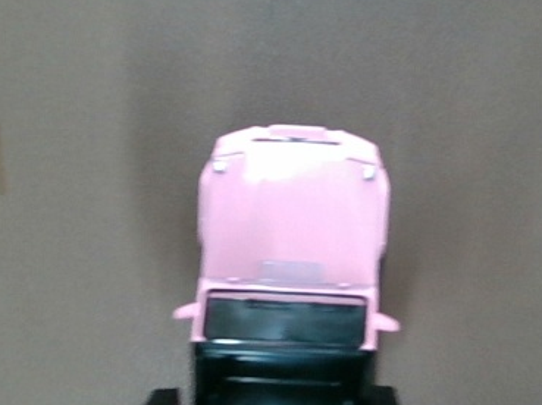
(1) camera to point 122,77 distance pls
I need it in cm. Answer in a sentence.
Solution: Along the camera's viewing axis, point 122,77 is 17.7cm out.
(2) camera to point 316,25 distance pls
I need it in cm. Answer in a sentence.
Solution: Along the camera's viewing axis, point 316,25 is 17.0cm out.
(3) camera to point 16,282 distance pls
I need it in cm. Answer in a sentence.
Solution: Along the camera's viewing axis, point 16,282 is 18.8cm out.
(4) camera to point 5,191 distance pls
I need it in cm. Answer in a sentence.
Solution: Along the camera's viewing axis, point 5,191 is 18.5cm out.
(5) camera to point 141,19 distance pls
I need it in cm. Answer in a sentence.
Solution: Along the camera's viewing axis, point 141,19 is 17.4cm out.
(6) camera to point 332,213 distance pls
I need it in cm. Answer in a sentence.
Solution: Along the camera's viewing axis, point 332,213 is 14.7cm out.
